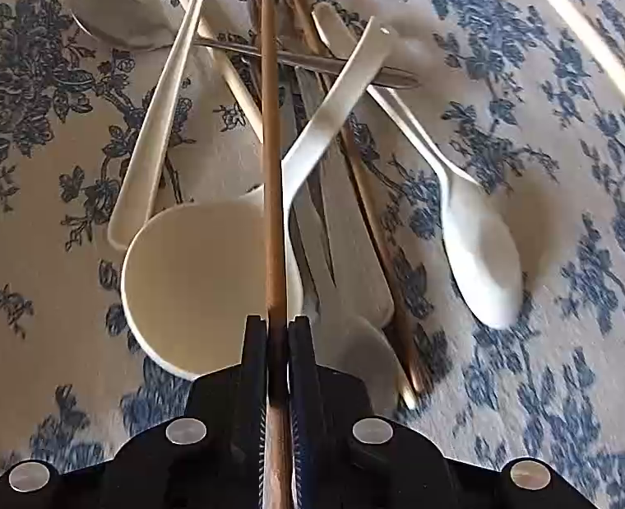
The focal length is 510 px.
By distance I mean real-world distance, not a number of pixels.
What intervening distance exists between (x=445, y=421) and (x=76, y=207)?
5.91 inches

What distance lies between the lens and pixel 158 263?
0.140 m

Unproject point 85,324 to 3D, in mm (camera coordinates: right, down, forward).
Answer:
(-72, 24, 150)

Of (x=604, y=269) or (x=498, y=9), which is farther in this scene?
(x=498, y=9)

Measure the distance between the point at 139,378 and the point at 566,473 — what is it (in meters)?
0.173

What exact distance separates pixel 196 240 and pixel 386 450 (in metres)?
0.091

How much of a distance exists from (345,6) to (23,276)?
0.179 m

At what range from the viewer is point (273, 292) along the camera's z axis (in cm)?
13.4

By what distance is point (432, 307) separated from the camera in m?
0.184

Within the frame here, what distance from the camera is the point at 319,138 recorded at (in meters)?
0.167

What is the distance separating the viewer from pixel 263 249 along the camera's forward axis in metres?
0.157

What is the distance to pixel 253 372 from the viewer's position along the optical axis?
10.0 cm

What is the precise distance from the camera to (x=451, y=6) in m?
0.234

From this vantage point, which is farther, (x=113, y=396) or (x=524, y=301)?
(x=524, y=301)

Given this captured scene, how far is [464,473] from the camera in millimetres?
78

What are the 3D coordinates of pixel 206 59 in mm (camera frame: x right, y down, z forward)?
(-42, -77, 187)

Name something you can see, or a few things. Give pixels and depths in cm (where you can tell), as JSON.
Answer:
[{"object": "brown chopstick", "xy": [271, 141]}, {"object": "white ladle", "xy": [197, 281], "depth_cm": 14.3}]

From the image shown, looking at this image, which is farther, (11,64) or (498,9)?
(498,9)
